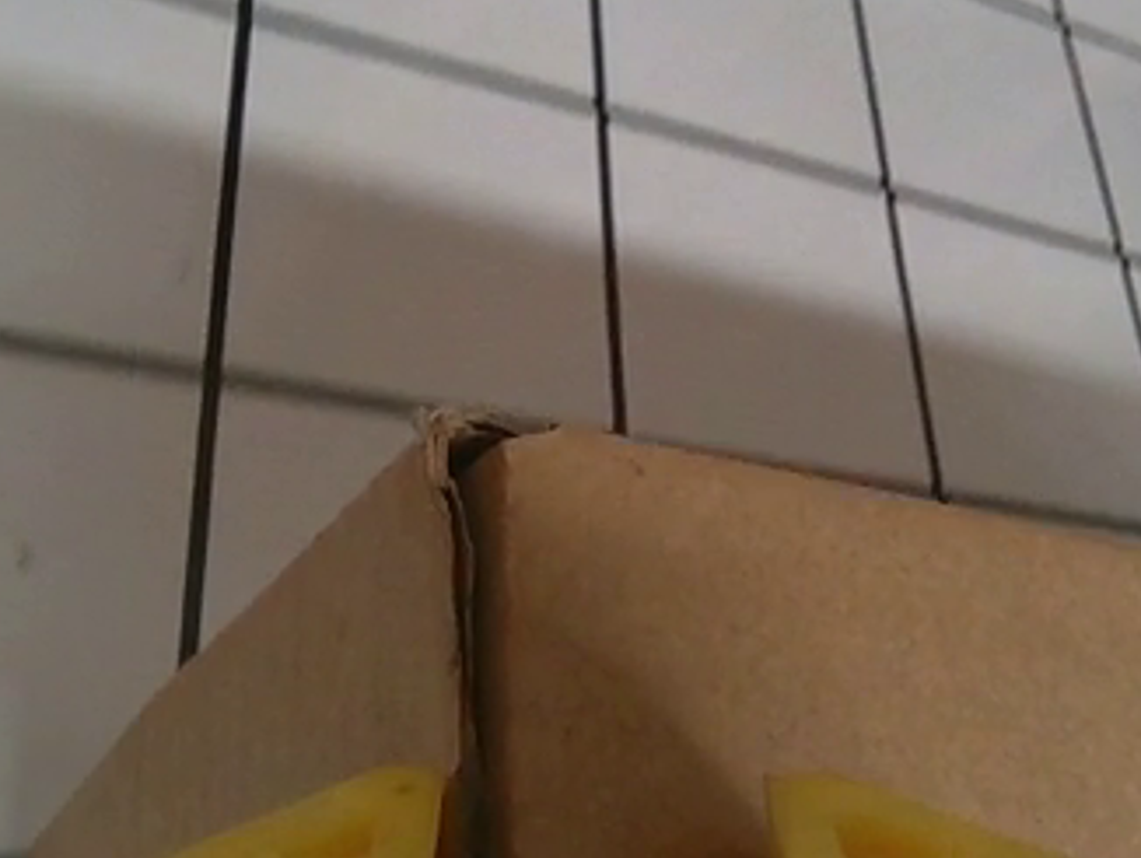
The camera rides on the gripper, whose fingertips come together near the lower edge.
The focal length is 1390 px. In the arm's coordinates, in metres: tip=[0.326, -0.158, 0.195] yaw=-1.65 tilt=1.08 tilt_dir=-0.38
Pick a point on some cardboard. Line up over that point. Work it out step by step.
Cardboard: at (600, 628)
Going straight down, the gripper lands at: (602, 844)
Offset right in the picture ≈ -0.001 m
Offset up in the picture ≈ 0.015 m
Picture right, in the arm's axes = (cos(yaw), sin(yaw)) = (cos(-1.65), sin(-1.65)) = (-0.079, -0.997)
Picture up, in the arm's axes = (-sin(yaw), cos(yaw)) = (0.997, -0.079)
Move = offset right × picture right + offset up × picture up = -0.001 × (-0.079, -0.997) + 0.015 × (0.997, -0.079) = (0.015, 0.000) m
Target = tip + move = (0.326, -0.158) + (0.015, 0.000) = (0.341, -0.158) m
Distance to move = √(0.015² + 0.000²) = 0.015 m
Lined up before the move (within 0.02 m)? 0.015 < 0.02, so yes
